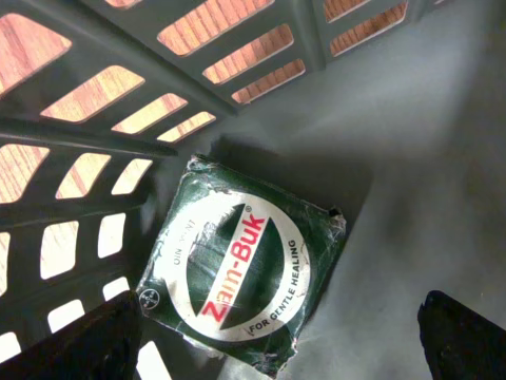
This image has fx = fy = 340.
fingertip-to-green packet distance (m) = 0.04
